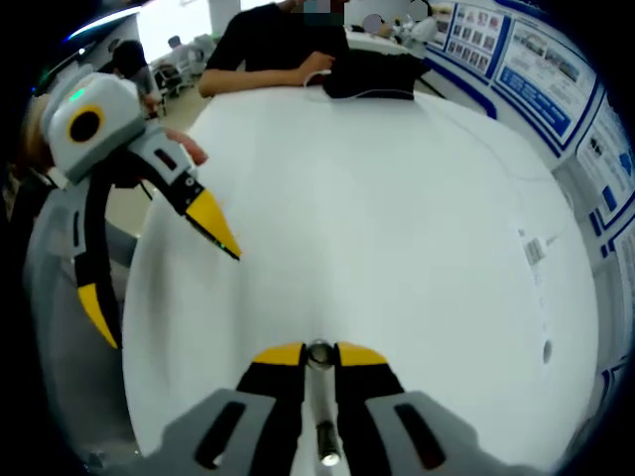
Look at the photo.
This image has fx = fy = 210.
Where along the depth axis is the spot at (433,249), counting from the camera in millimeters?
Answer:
around 210mm
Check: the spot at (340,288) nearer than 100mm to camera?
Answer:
no
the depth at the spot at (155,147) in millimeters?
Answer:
around 106mm
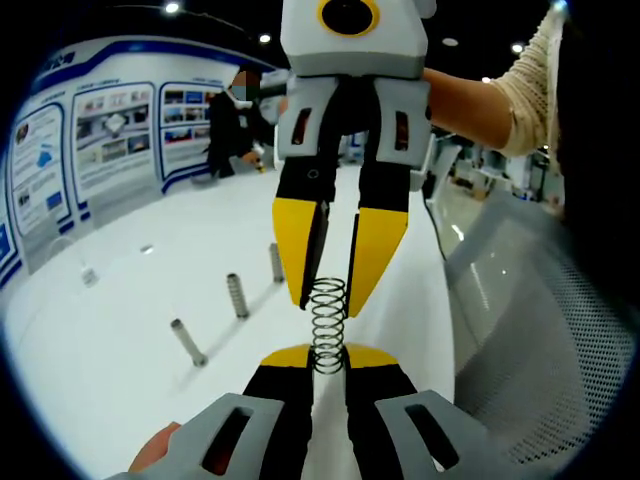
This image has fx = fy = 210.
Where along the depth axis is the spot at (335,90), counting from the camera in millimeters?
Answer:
around 95mm
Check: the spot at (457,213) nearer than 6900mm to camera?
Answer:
yes
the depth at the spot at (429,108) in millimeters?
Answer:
around 89mm
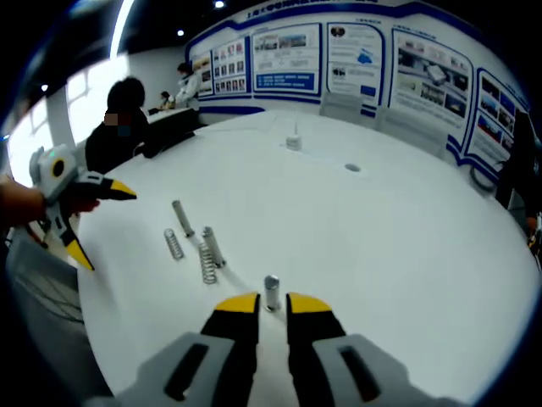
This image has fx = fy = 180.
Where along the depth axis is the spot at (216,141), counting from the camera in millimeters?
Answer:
around 549mm
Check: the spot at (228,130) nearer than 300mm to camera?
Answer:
no
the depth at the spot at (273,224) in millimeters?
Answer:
around 251mm
